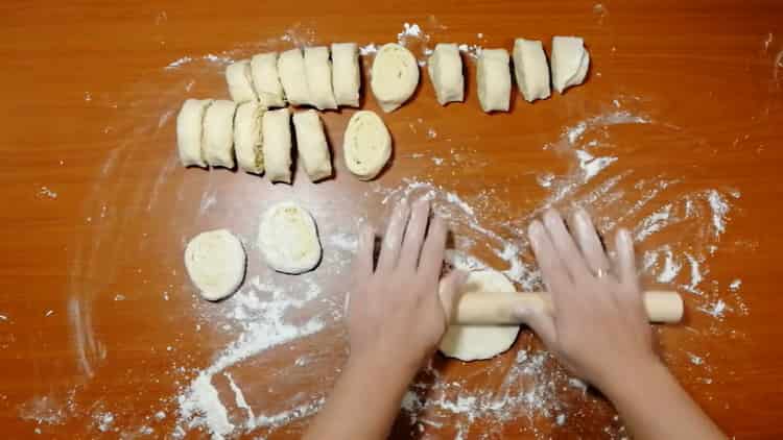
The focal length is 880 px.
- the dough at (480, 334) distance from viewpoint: 86.6 cm
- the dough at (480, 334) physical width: 9.2 cm
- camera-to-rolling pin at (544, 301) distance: 83.9 cm
